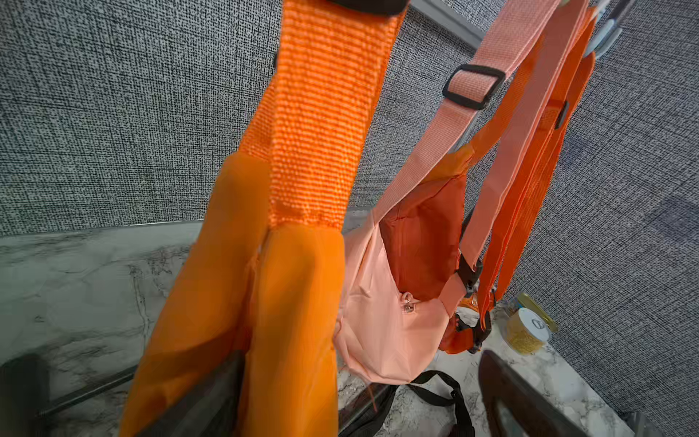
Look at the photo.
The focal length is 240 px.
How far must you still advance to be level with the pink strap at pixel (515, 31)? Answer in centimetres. 16.0 centimetres more.
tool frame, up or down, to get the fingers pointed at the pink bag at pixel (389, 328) For pointing at the pink bag at pixel (389, 328), the required vertical shift in gripper coordinates is down.
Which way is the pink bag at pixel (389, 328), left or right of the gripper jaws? Right!
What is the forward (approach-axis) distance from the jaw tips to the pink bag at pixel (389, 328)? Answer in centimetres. Approx. 16.2 centimetres.
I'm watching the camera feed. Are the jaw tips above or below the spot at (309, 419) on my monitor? The jaw tips appear above the spot at (309, 419) in the image.
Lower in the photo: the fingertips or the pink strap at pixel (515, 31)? In the photo, the fingertips appear lower than the pink strap at pixel (515, 31).
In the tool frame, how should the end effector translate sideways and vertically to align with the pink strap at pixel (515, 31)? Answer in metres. It's 0.118 metres right and 0.126 metres up in the gripper's frame.
